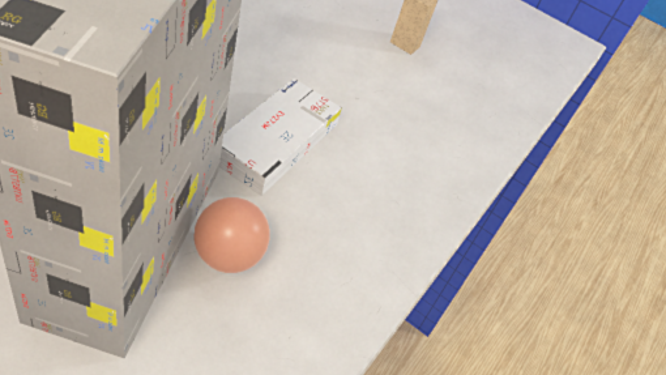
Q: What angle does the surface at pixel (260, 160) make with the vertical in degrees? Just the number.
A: 90
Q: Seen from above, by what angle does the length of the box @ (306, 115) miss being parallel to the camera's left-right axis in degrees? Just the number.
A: 56
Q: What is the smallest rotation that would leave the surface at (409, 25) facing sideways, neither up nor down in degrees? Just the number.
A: 0
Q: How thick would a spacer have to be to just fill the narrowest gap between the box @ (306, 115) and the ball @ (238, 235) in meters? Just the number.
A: 0.039
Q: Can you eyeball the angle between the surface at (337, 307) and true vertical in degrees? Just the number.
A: 90
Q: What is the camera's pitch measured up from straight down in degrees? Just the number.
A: 41
